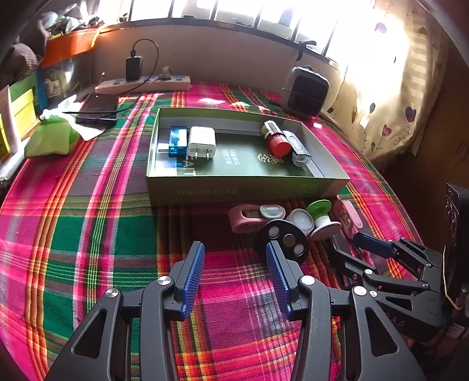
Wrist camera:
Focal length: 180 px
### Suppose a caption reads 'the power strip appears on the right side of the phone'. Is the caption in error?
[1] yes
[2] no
[2] no

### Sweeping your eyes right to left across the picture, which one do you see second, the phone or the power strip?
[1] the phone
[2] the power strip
[1] the phone

